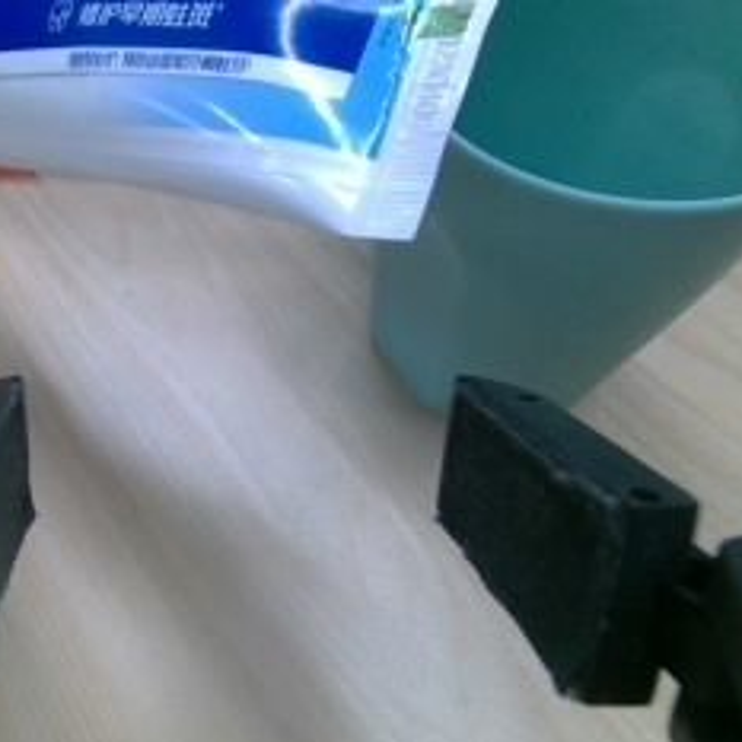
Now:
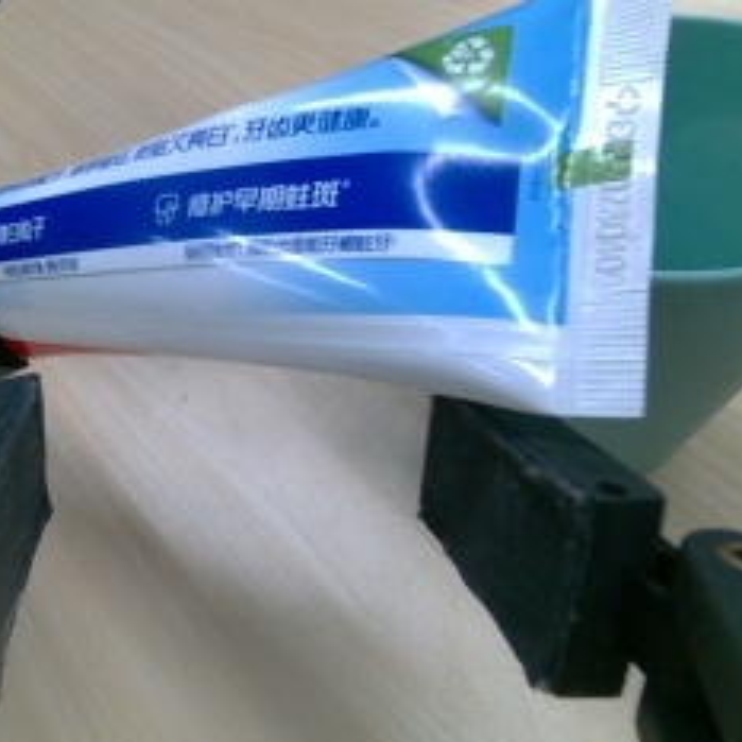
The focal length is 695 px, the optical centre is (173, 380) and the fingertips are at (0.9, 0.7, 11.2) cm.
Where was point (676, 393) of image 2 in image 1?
[592, 329]
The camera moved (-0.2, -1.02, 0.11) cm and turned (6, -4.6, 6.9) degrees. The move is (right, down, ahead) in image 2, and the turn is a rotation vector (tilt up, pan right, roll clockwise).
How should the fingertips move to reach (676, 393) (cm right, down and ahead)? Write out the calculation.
In image 1: (592, 329)
Lens distortion: small
With the camera's turn undone = (592, 329) rotated by (-6, 4.6, -6.9) degrees = (664, 345)
Shift in y = 345 - 393 = -48 px
Pixels from centre = 345 - 380 = -35 px
Depth = (focal length * move down - pixels from centre * move ahead) / shift = (695 * (-1.02) - (-35) * 0.11) / (-48) = (-708.9 - (-3.85)) / (-48) = -705.05 / (-48) = 14.7 cm
Right of the camera ~ 10.8 cm
Down from the camera ~ 0.3 cm
From the fingertips = (right, down, depth) - fingertips = (10.8, 0.3, 14.7) - (0.9, 0.7, 11.2) = (9.9, -0.4, 3.5) cm
Between the fingers? no
